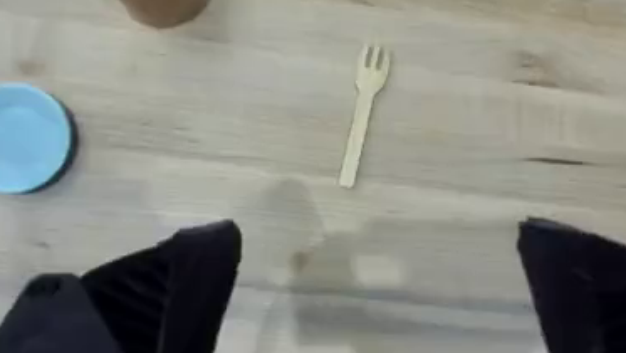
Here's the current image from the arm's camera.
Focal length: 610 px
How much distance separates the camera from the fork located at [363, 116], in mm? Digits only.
467
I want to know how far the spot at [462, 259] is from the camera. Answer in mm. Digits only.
458
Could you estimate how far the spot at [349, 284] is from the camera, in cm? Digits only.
45.7
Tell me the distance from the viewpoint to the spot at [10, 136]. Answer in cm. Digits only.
46.8
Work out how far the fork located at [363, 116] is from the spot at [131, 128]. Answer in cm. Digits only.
17.2
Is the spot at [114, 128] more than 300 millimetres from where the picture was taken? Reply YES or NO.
YES.
